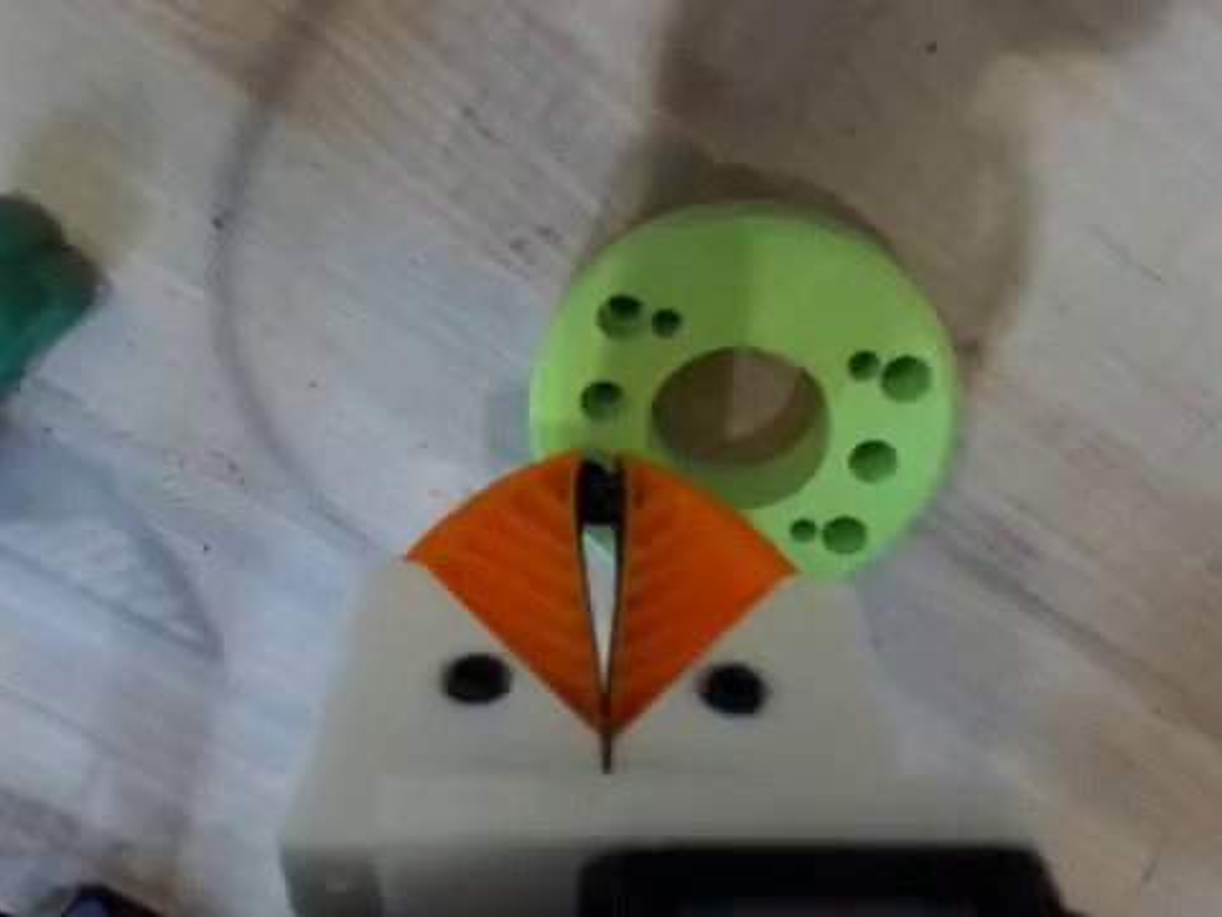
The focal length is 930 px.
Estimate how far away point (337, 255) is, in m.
0.205
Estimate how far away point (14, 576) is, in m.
0.257
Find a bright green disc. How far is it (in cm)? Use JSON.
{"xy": [737, 276], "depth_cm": 18.0}
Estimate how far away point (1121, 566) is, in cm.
22.2
